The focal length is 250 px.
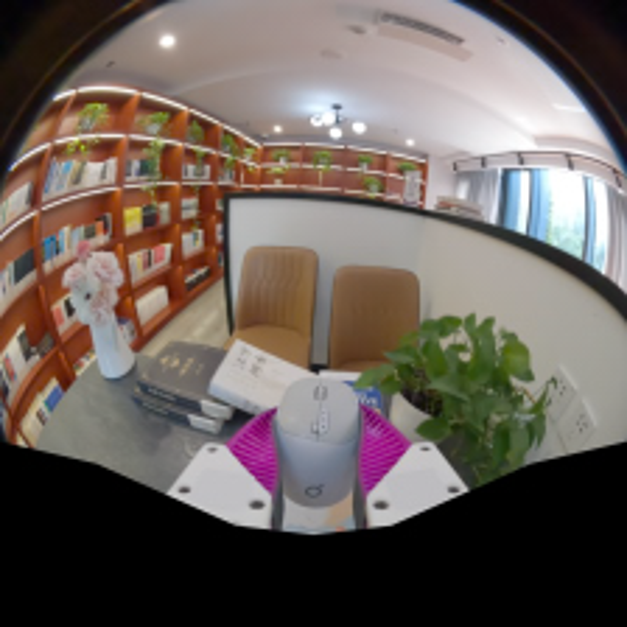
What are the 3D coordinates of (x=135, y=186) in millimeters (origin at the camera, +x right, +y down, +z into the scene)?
(-1426, -1011, 1340)

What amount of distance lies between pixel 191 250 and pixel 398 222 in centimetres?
234.6

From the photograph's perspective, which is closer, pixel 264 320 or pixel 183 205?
pixel 264 320

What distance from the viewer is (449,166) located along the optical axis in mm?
3381

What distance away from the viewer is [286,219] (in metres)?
1.276

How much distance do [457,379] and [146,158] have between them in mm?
2446

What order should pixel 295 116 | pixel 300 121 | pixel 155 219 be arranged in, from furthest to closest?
pixel 300 121 > pixel 295 116 > pixel 155 219

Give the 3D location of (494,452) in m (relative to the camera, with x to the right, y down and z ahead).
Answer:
(0.266, 0.206, 0.236)

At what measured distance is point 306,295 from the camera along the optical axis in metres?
1.255

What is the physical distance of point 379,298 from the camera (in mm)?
999

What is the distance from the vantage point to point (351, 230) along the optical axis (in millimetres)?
1270

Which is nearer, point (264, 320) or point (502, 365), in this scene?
point (502, 365)

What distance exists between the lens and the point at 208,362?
0.506 m

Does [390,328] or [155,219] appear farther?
[155,219]

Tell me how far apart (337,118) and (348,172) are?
213.1cm

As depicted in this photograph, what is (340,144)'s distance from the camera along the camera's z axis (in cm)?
361.9

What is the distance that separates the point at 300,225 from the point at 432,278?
74.6 centimetres

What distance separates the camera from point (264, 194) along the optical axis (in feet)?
4.018

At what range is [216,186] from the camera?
8.696ft

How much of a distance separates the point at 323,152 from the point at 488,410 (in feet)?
15.264

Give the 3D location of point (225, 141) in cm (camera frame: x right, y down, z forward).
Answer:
(-121.6, -234.4, 256.3)

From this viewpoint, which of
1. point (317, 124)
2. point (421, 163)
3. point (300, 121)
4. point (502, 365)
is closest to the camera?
point (502, 365)

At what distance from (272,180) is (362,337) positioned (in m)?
4.129
